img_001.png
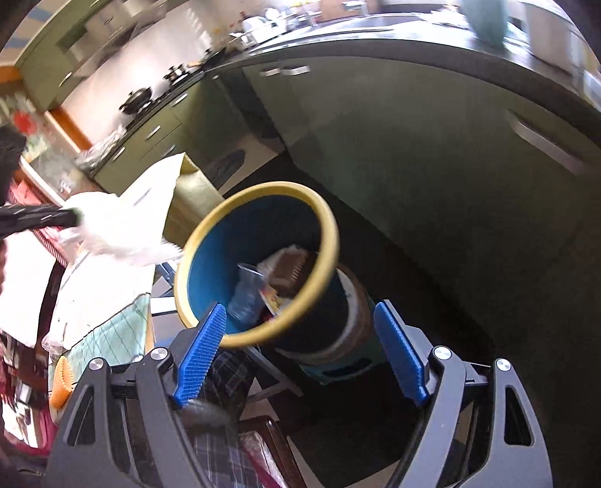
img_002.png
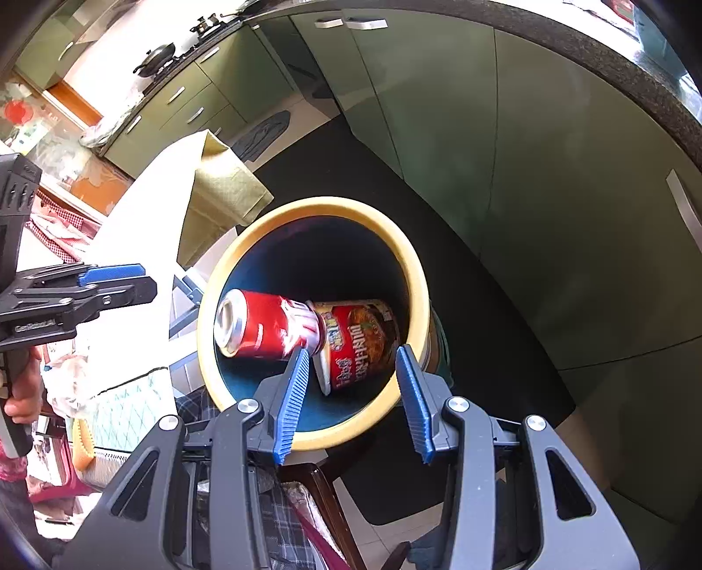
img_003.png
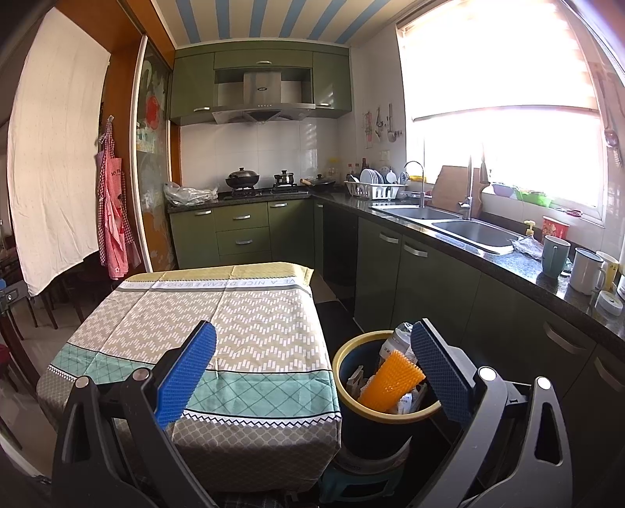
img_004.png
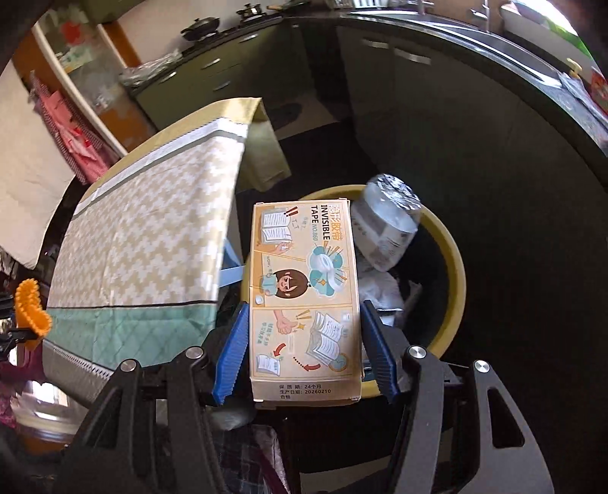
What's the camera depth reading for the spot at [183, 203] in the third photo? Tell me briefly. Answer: Maybe 179.4 cm.
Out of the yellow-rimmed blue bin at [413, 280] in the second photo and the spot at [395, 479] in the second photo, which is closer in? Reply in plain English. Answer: The yellow-rimmed blue bin at [413, 280] in the second photo, I think.
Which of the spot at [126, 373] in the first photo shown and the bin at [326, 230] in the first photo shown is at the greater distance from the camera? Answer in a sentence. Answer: I'd go with the bin at [326, 230] in the first photo shown.
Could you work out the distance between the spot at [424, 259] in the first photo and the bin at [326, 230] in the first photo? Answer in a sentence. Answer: The distance is about 58.6 cm.
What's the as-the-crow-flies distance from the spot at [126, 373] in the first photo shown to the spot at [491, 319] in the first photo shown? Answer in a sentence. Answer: I get 76.1 cm.
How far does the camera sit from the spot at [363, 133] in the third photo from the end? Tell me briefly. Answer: About 96.1 cm.
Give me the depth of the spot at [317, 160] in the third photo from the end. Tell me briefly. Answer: 120.4 cm from the camera.
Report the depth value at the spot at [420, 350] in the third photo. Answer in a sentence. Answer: It's roughly 9.7 cm from the lens.
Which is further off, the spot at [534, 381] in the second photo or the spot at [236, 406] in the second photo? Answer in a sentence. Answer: The spot at [534, 381] in the second photo is the farther one.
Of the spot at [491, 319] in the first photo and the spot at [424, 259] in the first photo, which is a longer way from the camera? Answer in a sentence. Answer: That's the spot at [424, 259] in the first photo.
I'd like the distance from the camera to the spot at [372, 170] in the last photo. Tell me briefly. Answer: Looks like 106.7 cm.
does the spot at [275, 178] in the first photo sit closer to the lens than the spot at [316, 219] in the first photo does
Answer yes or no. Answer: no
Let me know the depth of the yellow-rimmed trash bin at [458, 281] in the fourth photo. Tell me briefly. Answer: Depth: 18.8 cm.
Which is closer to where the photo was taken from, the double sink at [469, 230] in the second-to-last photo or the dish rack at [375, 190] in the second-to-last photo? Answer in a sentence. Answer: The closer one is the double sink.
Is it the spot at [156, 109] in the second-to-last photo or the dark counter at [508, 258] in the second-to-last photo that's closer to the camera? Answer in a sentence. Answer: The dark counter at [508, 258] in the second-to-last photo is nearer.
